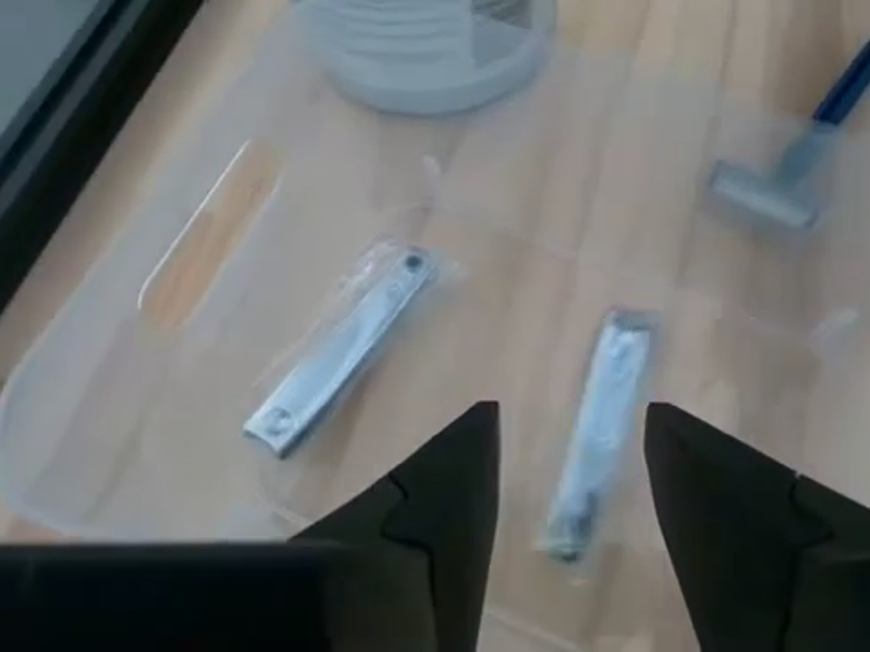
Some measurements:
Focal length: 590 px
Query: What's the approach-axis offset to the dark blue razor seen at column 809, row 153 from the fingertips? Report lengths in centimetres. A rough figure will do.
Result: Roughly 14 centimetres ahead of the tips.
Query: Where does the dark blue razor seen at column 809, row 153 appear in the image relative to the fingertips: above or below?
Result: In the image, the dark blue razor seen at column 809, row 153 is above the fingertips.
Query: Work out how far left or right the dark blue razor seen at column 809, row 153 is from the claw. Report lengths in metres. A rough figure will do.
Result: From here, 0.10 metres right.
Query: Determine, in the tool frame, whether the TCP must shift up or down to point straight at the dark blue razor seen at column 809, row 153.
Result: You'd move up.
